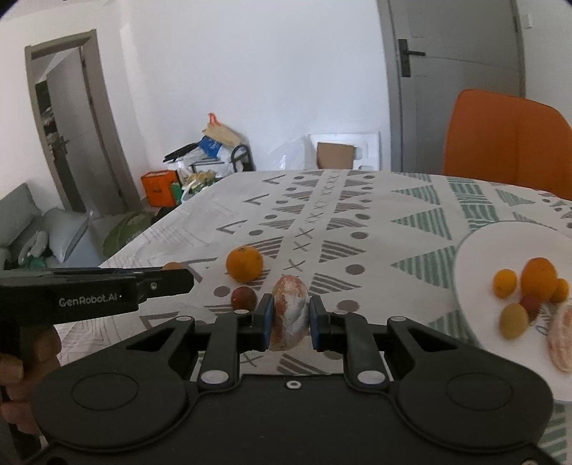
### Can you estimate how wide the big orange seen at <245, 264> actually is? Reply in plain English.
A gripper closing on the big orange seen at <245, 264> needs an opening of about 37mm.

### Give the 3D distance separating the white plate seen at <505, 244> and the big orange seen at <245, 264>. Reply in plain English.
The vector from the white plate seen at <505, 244> to the big orange seen at <245, 264> has a length of 263mm.

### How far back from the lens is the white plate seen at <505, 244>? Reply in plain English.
The white plate seen at <505, 244> has a depth from the camera of 205mm.

